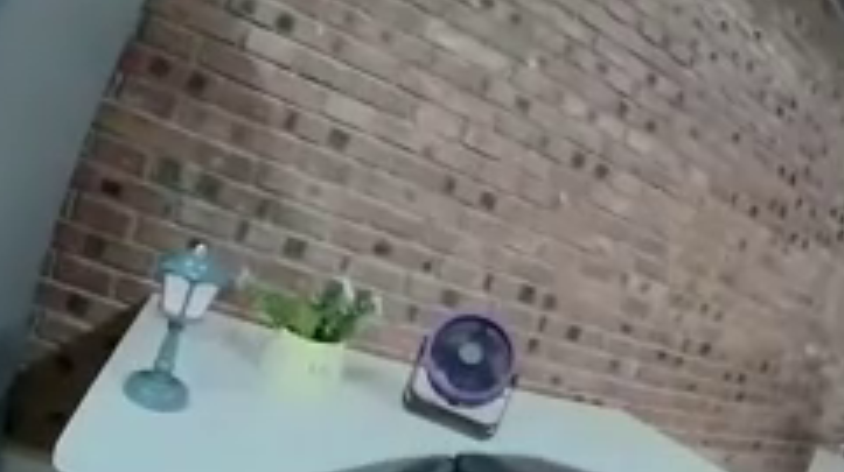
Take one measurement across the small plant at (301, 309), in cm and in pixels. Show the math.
Physical size ≈ 18.1 cm
Edge pixels: (257, 309), (376, 309)
Apparent size = 376 - 257 = 119 px
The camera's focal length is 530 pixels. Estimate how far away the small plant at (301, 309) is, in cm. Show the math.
Depth = focal length * physical size / apparent size = 530 * 18.1 / 119 = 80.6 cm
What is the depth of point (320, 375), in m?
0.748
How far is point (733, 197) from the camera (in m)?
1.468
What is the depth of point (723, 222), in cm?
145.7
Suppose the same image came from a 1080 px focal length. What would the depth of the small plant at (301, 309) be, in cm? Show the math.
Depth = focal length * physical size / apparent size = 1080 * 18.1 / 119 = 164.3 cm
